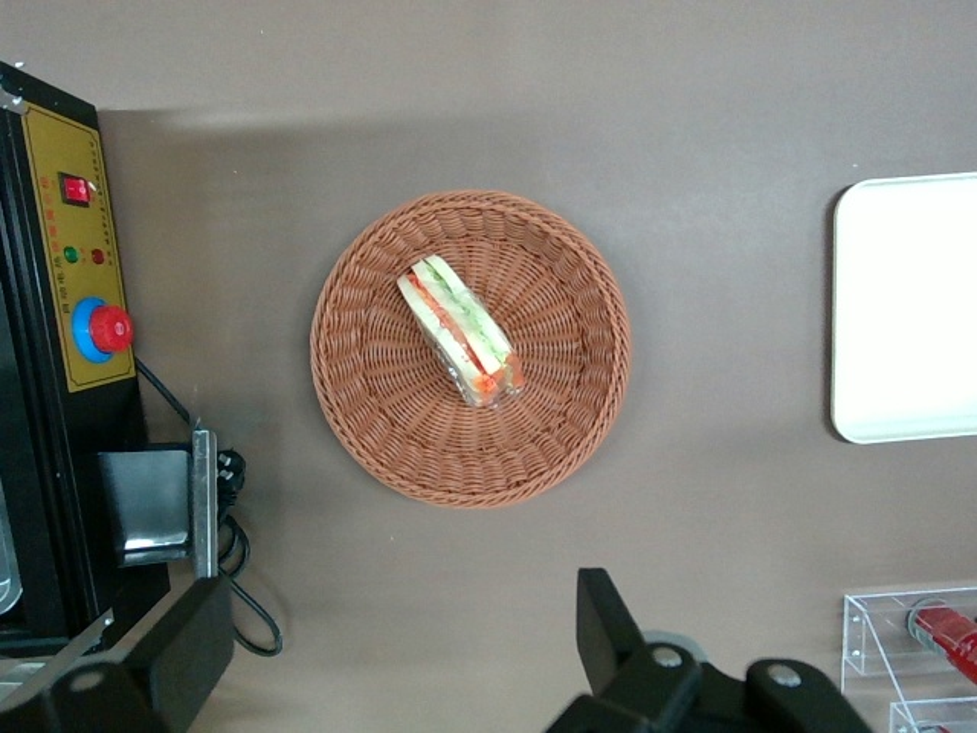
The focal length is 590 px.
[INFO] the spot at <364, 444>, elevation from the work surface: 0.043 metres
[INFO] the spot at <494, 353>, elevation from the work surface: 0.122 metres
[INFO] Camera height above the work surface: 0.594 metres
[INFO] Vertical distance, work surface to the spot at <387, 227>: 0.056 metres
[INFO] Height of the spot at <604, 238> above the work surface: 0.000 metres
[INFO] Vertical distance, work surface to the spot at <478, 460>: 0.020 metres
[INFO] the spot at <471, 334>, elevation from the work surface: 0.108 metres
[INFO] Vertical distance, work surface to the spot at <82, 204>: 0.062 metres
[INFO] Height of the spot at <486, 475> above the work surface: 0.033 metres
